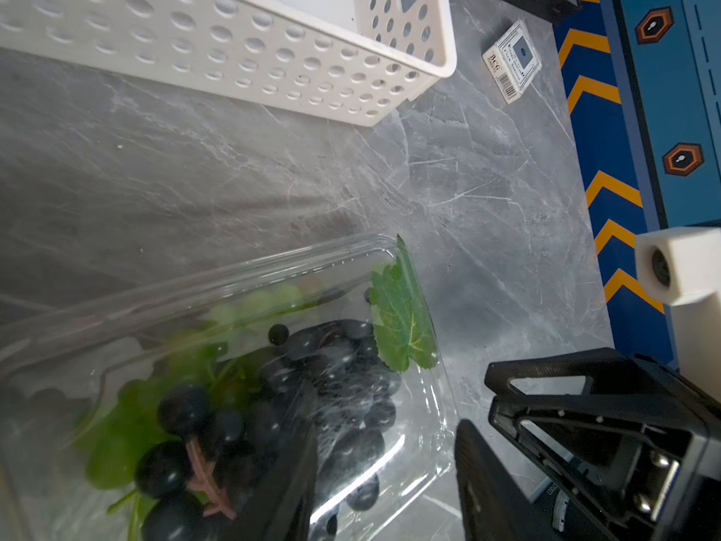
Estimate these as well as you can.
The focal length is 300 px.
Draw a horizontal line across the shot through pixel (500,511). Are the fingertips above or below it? above
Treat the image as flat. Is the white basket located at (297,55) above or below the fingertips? above
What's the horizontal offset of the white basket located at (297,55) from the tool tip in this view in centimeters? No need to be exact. left by 5
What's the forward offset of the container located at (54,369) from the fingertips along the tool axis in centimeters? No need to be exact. 4
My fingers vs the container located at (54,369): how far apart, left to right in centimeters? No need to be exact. left by 15
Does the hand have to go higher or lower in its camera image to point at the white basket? up
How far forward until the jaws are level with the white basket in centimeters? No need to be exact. 12
